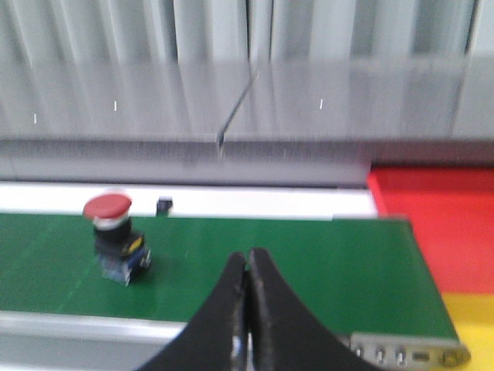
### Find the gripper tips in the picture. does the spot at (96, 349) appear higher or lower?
lower

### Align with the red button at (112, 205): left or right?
left

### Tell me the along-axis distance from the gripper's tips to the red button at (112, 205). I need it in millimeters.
186

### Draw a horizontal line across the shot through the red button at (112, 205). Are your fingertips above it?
no

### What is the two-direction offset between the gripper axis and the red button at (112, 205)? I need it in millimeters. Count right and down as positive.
[-113, 61]

